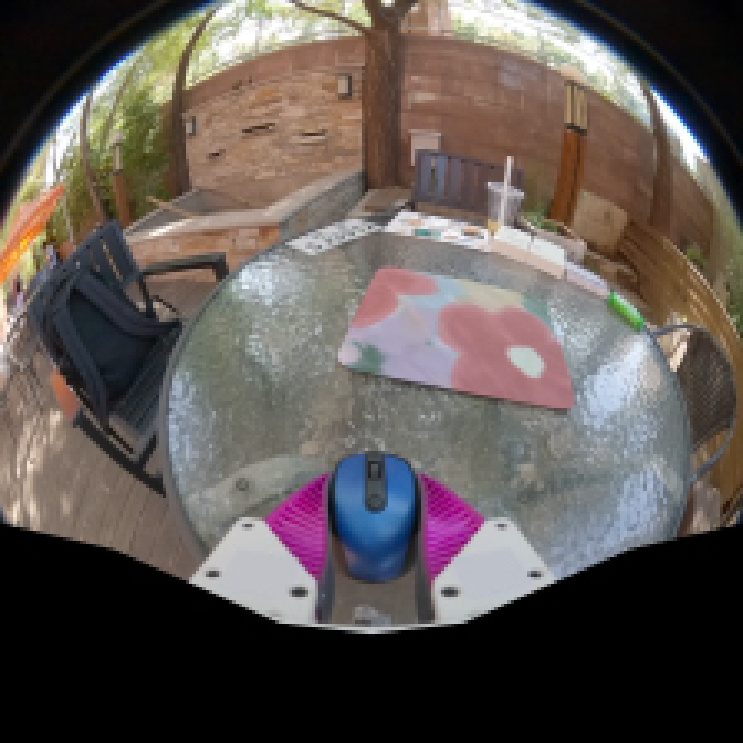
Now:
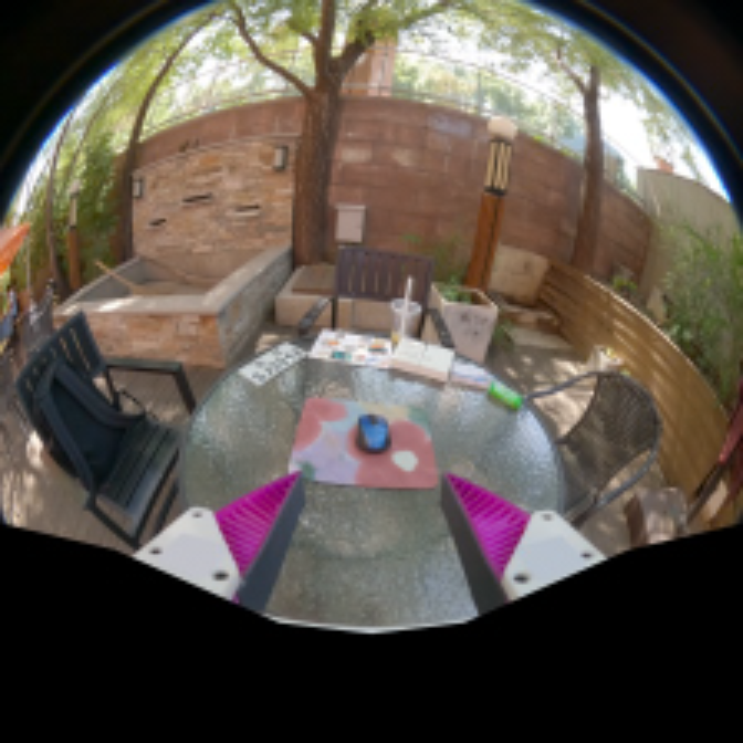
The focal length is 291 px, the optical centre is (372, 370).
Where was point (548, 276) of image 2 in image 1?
[628, 231]
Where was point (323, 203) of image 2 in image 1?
[395, 129]
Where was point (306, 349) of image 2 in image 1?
[380, 224]
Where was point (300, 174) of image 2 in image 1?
[367, 100]
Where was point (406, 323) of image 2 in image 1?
[507, 206]
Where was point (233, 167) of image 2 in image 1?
[294, 97]
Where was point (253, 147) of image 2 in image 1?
[314, 78]
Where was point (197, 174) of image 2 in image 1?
[254, 106]
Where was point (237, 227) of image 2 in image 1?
[302, 152]
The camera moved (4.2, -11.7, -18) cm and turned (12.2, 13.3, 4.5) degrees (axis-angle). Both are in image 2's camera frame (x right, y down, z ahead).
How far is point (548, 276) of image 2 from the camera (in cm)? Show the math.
Match in image 1: (628, 231)
Lens distortion: too large to triangulate
Depth by eye ≈ 318.8 cm
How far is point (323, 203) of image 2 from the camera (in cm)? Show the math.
Match in image 1: (395, 129)
Lens distortion: too large to triangulate
Depth by eye ≈ 298.2 cm
